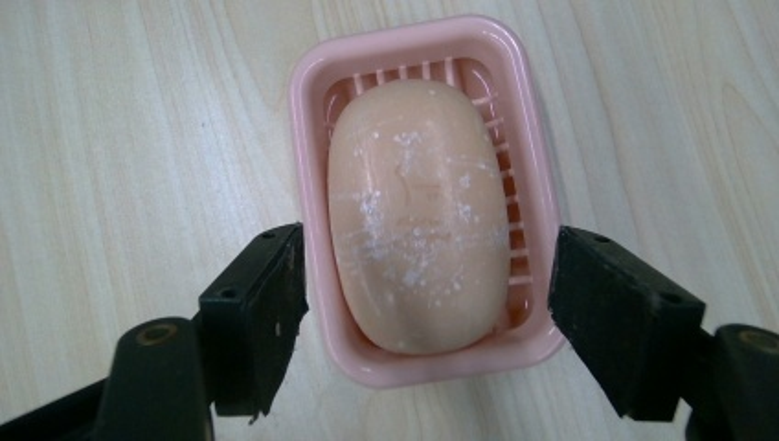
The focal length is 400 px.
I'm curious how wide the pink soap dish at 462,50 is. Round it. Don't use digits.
Eight centimetres.
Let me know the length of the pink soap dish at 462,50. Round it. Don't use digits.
Twelve centimetres.
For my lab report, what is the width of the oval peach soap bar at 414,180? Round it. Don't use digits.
Six centimetres.
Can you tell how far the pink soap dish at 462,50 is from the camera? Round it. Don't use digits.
Fourteen centimetres.
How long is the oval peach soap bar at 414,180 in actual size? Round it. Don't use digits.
Nine centimetres.
